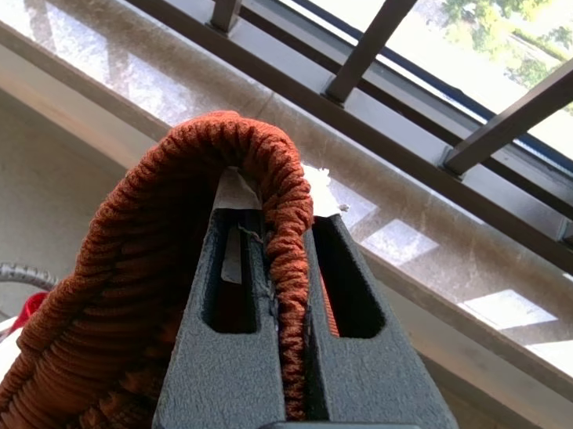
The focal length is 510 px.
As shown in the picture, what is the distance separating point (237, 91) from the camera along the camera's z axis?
1.717 feet

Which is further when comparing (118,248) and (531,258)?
(531,258)

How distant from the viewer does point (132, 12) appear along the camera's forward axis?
52.0 cm

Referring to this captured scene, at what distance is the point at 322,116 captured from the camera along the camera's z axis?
1.623ft

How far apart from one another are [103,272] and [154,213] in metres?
0.019

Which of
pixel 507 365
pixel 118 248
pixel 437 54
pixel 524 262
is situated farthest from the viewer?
pixel 507 365

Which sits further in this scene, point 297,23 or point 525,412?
point 525,412

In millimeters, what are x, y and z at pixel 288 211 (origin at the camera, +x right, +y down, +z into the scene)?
(0, -1, 99)

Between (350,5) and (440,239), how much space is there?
248 millimetres

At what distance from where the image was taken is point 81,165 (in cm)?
73.0

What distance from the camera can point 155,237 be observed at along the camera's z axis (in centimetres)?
11.6

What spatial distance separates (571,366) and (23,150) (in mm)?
729

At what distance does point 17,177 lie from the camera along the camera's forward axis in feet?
2.299

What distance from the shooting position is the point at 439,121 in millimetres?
508

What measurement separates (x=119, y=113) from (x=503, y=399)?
612 mm

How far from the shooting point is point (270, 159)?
10.1cm

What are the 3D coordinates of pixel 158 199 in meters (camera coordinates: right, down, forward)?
(-0.028, -0.003, 0.111)

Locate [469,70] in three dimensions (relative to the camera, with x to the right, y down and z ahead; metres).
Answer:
(0.161, -0.129, 0.468)

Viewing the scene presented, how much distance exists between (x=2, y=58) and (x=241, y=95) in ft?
1.060

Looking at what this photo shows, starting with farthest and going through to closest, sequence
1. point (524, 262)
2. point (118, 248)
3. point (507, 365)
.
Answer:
point (507, 365), point (524, 262), point (118, 248)

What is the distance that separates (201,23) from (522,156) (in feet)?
1.113

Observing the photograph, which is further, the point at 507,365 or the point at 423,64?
the point at 507,365

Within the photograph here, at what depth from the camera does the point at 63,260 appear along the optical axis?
0.688m
